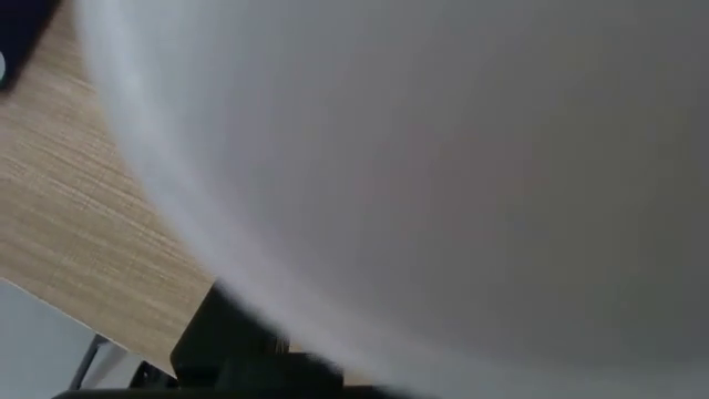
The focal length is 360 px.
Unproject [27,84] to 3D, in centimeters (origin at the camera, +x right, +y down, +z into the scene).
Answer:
(-20.9, -7.3, 23.1)

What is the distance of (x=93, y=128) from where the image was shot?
21.8 cm

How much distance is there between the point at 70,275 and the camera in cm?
19.9

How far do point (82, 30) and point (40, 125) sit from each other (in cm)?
6.9

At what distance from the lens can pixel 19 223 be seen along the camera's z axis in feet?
0.68

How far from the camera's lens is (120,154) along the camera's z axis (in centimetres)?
21.2

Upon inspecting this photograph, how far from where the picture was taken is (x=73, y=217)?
20.6 cm

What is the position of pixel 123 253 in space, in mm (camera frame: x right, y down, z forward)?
(-126, 30, 199)

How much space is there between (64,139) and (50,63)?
5.8 cm

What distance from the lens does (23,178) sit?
8.44 inches

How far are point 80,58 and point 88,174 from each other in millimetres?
81

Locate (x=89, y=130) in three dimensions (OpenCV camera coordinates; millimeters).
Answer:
(-160, -42, 218)

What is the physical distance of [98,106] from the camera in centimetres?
22.1

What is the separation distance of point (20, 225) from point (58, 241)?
2.7 cm

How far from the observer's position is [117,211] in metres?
0.20

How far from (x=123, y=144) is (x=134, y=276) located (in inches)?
3.02

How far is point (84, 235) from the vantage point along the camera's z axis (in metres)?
0.20

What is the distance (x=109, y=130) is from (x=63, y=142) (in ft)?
0.10
